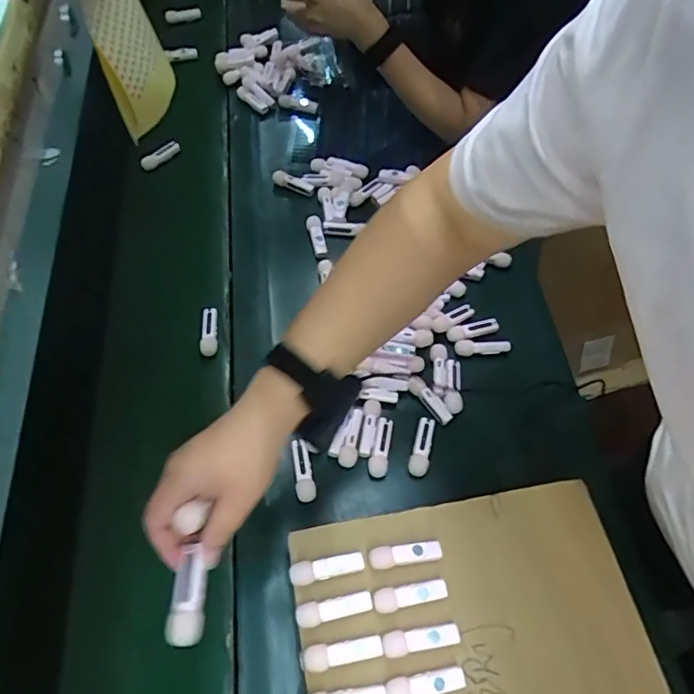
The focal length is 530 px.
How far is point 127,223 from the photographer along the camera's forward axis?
81.9cm

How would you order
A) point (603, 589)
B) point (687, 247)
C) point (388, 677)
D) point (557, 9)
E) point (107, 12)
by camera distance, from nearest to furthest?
point (687, 247), point (107, 12), point (388, 677), point (603, 589), point (557, 9)

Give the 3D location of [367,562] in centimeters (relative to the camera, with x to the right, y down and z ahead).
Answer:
(1.8, 19.6, 47.8)

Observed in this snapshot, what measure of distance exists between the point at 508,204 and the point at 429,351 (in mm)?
318

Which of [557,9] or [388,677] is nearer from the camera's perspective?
[388,677]

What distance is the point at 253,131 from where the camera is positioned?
83.0cm

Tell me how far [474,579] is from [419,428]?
0.167m

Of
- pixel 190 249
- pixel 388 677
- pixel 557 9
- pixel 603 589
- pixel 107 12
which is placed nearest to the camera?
pixel 107 12

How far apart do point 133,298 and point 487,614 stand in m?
0.703

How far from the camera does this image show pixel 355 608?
1.499 ft

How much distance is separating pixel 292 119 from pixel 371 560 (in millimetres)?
690

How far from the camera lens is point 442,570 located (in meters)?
0.478

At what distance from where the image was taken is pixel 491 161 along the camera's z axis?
32.4 centimetres

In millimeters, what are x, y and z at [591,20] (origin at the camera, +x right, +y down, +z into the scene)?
(114, -152, 245)

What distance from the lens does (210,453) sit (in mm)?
378

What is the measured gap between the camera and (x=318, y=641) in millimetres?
446

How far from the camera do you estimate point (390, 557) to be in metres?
0.476

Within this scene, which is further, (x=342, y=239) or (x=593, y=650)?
(x=342, y=239)

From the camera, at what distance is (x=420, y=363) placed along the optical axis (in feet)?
2.046

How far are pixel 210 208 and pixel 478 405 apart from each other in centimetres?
58.0

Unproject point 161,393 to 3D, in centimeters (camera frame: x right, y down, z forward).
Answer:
(-36.4, 9.1, 103.3)

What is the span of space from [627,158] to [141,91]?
1.019ft
